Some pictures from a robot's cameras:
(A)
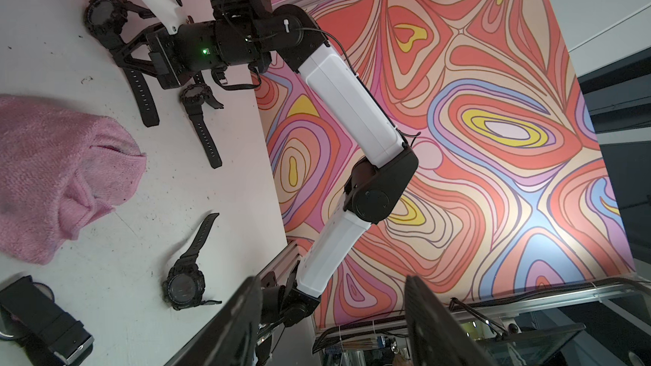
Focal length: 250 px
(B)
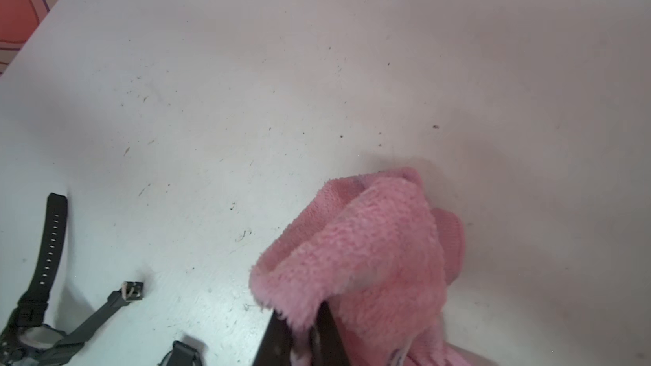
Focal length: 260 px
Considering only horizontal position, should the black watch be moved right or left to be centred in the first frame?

Right

